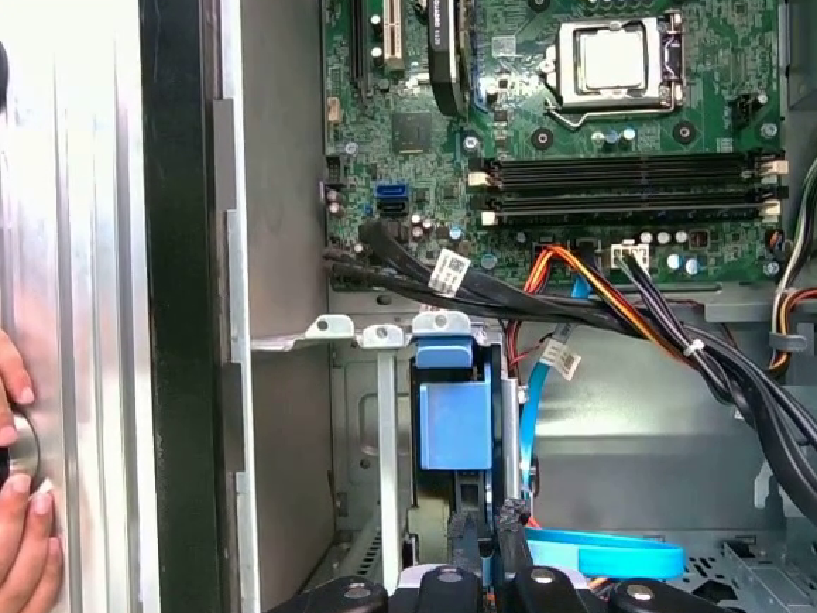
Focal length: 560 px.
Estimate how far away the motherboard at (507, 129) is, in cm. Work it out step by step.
Real span ≈ 24.3 cm
Opposite edges: (326, 129), (781, 129)
Span in the image = 781 − 326 = 455 px
Depth = focal length × real span / span in the image = 560 × 24.3 / 455 = 29.9 cm
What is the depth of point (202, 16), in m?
0.154
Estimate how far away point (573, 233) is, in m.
0.296
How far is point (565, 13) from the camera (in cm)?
29.9
